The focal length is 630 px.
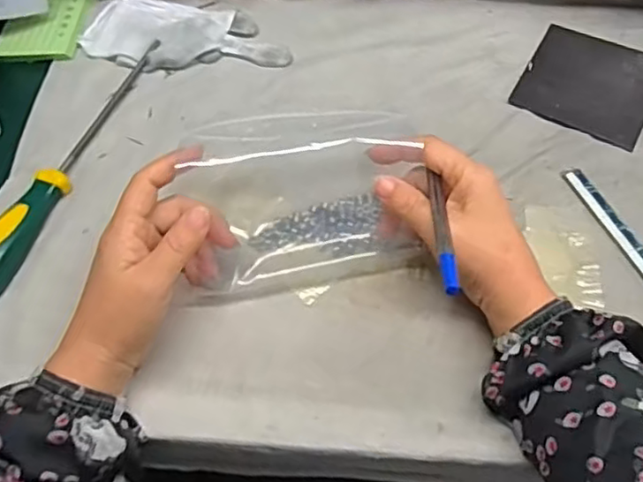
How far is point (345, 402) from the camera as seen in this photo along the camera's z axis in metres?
0.386

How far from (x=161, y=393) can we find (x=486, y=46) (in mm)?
361

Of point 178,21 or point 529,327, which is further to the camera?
point 178,21

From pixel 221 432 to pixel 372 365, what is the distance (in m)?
0.095

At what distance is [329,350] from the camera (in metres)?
0.403

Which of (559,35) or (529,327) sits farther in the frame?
(559,35)

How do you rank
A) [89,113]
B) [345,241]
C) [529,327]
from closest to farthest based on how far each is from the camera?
[529,327] → [345,241] → [89,113]

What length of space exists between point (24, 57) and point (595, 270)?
487mm

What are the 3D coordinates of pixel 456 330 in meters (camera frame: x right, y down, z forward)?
(0.085, 0.054, 0.399)

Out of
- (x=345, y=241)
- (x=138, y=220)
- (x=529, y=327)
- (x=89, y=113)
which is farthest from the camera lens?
(x=89, y=113)

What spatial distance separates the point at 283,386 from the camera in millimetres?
395

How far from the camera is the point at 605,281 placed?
403mm

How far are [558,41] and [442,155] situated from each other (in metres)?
0.210

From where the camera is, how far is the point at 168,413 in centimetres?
39.2

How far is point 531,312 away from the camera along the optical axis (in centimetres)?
34.5

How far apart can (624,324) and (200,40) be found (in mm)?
389

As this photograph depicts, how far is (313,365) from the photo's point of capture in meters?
0.399

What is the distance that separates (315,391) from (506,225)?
150 mm

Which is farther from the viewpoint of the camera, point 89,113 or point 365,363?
point 89,113

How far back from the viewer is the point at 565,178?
0.440 metres

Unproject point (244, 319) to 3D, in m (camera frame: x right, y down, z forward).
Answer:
(-0.048, 0.047, 0.414)

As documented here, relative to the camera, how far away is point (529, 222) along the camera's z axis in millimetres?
428

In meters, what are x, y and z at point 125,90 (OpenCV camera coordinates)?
(-0.158, -0.125, 0.511)
